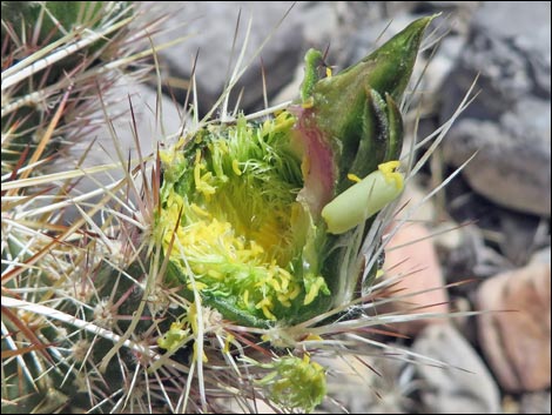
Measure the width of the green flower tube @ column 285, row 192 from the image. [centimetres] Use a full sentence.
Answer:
The green flower tube @ column 285, row 192 is roughly 2.6 cm across.
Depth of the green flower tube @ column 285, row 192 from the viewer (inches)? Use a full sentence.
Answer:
The green flower tube @ column 285, row 192 is at a depth of 6.7 in.
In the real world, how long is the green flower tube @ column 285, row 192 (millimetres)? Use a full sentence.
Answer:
From one end to the other, the green flower tube @ column 285, row 192 is roughly 46 mm.
